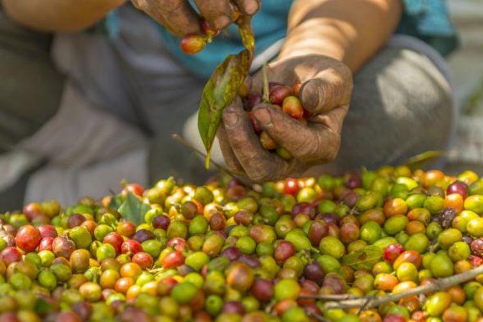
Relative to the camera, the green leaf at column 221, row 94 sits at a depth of 31.6 inches.
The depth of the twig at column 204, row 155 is 32.8 inches.
